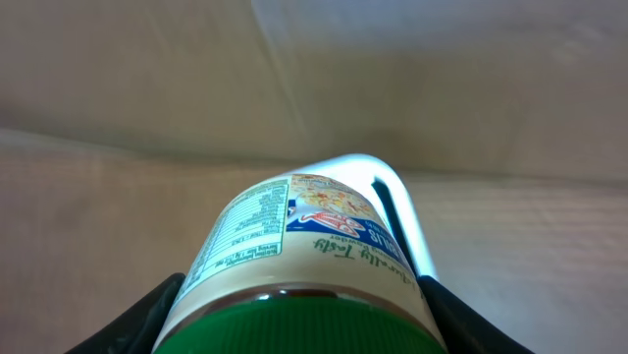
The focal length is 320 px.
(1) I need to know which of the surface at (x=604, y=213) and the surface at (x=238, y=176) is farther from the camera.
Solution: the surface at (x=238, y=176)
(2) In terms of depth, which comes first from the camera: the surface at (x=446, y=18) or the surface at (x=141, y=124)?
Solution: the surface at (x=446, y=18)
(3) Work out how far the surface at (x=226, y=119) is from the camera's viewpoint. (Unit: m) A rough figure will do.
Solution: 0.25 m
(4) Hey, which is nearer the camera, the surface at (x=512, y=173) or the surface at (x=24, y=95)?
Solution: the surface at (x=512, y=173)
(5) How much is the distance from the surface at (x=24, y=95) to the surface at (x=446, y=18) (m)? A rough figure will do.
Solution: 0.39 m
